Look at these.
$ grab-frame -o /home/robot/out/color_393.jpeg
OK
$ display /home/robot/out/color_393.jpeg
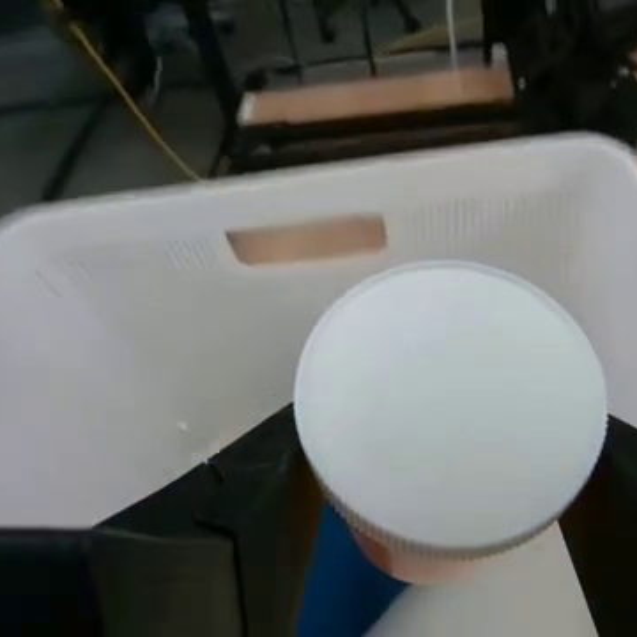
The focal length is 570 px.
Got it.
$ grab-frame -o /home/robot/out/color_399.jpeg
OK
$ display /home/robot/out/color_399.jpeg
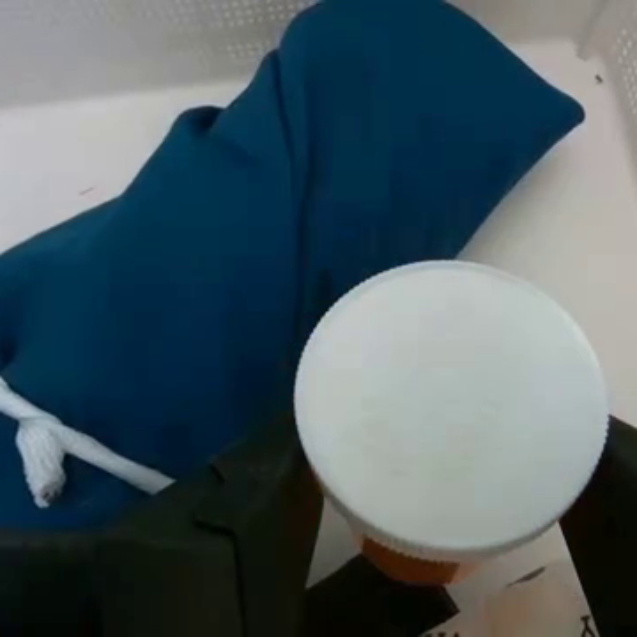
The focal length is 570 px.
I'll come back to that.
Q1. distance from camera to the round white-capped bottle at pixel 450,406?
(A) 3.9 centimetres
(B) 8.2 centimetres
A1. B

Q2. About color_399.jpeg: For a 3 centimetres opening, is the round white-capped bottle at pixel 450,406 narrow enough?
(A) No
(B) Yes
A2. A

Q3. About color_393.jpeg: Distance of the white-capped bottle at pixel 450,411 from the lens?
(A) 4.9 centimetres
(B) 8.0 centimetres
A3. B

